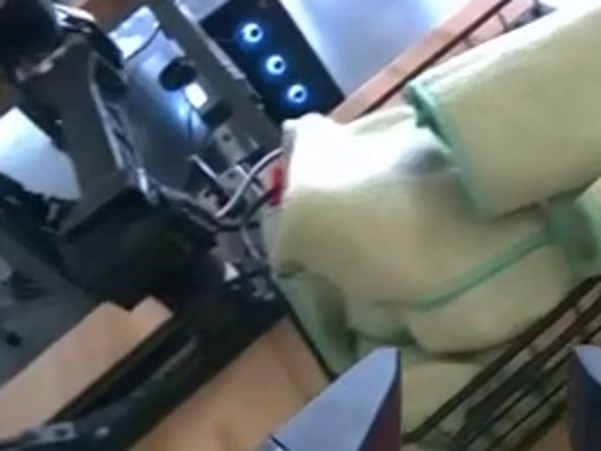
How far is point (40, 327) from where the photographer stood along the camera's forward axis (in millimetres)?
2375

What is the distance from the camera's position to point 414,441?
0.31 m

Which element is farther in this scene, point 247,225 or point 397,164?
point 247,225

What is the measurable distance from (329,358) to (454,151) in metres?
0.13

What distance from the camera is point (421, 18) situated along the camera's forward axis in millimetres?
2492

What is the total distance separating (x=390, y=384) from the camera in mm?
90

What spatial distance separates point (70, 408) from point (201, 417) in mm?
142

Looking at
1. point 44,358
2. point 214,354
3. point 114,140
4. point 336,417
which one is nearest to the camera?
point 336,417

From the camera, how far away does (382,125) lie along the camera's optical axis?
1.281ft

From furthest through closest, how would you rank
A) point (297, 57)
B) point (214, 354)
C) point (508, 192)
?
1. point (297, 57)
2. point (214, 354)
3. point (508, 192)

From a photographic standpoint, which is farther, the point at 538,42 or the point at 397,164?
the point at 397,164

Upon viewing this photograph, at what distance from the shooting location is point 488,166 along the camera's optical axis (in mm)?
300

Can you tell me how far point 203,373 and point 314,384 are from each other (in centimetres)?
11.2

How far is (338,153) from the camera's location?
0.36 meters

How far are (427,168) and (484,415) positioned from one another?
0.12 meters

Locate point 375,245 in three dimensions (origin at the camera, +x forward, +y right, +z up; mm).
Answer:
(329, 36, -9)

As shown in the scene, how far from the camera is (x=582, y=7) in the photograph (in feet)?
1.05

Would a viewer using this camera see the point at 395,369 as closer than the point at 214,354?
Yes

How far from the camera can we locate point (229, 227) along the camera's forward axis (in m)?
0.60

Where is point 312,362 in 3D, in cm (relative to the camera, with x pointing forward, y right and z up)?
(54.9, 1.1, -10.6)

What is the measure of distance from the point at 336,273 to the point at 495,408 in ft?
0.33

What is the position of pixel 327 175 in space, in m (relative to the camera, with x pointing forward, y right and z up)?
(0.347, 0.015, 0.024)

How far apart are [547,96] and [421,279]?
101mm
